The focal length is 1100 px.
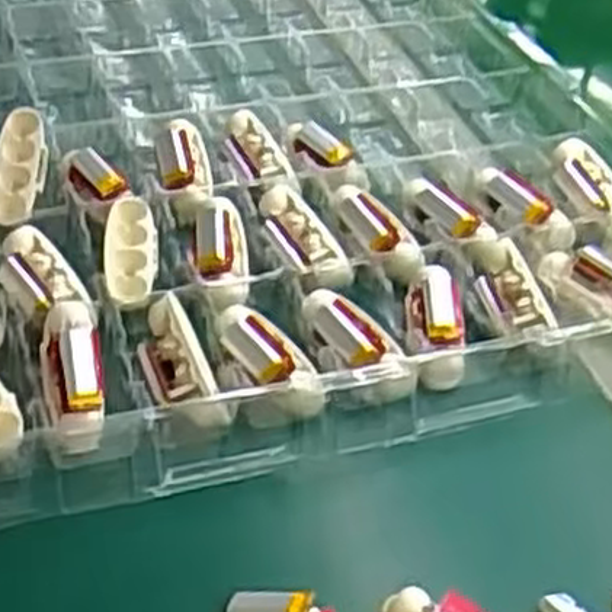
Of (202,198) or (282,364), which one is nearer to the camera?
(282,364)

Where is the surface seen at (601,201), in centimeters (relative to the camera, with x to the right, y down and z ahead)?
(16.0, -5.8, 61.0)

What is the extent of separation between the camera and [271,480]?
1.535ft

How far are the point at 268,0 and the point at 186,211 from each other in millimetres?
253

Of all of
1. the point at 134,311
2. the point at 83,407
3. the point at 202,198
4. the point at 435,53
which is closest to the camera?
the point at 83,407

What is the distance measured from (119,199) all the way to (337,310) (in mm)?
126

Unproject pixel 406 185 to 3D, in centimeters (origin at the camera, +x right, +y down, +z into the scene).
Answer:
(5.5, -6.7, 60.7)

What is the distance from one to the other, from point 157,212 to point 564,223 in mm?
214

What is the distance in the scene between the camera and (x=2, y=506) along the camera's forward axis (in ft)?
1.42

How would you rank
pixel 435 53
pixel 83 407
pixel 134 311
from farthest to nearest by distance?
1. pixel 435 53
2. pixel 134 311
3. pixel 83 407

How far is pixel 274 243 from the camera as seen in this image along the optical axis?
0.55 meters

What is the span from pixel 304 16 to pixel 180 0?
9.3 centimetres

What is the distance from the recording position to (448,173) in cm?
62.2

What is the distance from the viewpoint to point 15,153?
569mm

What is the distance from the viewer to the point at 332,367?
1.609 feet

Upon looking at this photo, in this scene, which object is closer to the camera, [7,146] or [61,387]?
[61,387]

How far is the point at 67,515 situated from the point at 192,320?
0.12 meters

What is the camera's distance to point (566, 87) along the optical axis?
0.70 m

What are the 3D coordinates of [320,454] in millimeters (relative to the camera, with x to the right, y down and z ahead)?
(5, 63, 474)

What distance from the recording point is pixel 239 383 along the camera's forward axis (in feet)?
1.58

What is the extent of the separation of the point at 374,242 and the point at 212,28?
0.876 feet

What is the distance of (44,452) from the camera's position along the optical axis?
45.4 centimetres

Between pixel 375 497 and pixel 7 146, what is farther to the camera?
pixel 7 146
